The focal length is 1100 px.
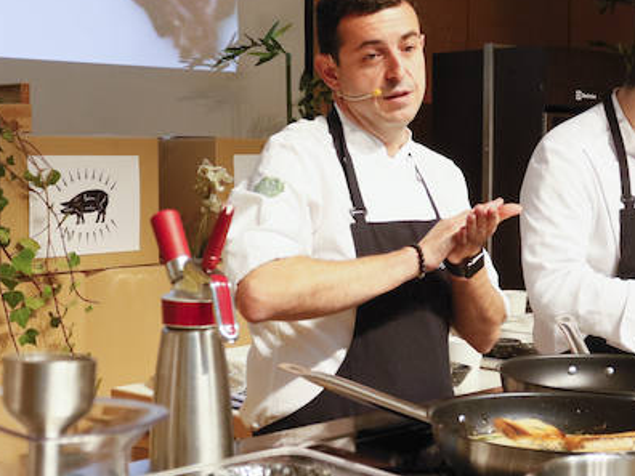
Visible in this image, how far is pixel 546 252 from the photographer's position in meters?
2.39

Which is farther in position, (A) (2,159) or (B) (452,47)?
(B) (452,47)

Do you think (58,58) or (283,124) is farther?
(283,124)

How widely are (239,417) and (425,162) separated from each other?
0.64 metres

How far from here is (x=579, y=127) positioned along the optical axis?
8.25 ft

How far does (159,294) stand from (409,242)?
4.20ft

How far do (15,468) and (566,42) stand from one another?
6187 mm

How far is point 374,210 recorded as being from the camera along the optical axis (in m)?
2.04

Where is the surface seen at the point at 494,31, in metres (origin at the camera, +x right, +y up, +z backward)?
(0.99, 1.15, -6.16)

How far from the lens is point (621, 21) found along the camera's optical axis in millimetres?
6181

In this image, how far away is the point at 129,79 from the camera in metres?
4.18

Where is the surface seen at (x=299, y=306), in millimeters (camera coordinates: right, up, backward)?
(-29, -111, -1775)

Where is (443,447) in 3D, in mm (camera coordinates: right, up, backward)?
(137, -229, -1192)

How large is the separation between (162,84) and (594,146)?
224cm

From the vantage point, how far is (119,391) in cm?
289

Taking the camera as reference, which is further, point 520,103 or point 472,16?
point 472,16

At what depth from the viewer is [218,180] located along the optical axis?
3434 mm

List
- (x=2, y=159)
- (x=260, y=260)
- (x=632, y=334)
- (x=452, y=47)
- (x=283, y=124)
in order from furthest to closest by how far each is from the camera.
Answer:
(x=452, y=47)
(x=283, y=124)
(x=2, y=159)
(x=632, y=334)
(x=260, y=260)

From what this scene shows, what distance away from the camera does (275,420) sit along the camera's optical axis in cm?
194

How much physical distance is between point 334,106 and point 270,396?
0.59 metres

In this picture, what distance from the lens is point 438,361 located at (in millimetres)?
2007

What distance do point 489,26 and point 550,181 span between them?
152 inches

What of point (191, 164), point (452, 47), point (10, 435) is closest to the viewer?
point (10, 435)
